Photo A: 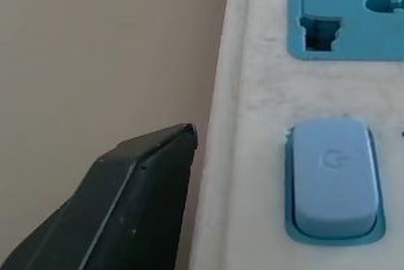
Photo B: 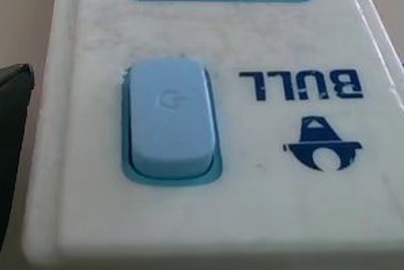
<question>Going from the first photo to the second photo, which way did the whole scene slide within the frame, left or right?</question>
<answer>left</answer>
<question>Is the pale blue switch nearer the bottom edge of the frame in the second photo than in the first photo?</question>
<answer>no</answer>
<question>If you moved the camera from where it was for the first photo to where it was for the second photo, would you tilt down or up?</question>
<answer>down</answer>
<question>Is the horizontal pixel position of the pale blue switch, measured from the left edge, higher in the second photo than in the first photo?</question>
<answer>no</answer>
